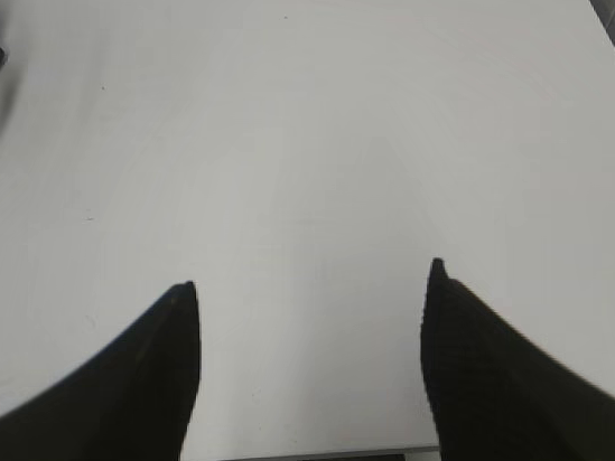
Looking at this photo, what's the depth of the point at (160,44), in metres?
I'd estimate 0.504 m.
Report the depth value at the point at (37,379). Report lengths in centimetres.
33.9 cm or so.
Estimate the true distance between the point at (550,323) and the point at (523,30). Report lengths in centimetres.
About 28.8 cm.
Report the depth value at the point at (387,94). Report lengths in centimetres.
45.7 cm.
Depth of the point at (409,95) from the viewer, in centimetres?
I'd say 45.5 cm.
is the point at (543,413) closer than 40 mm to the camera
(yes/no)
No.
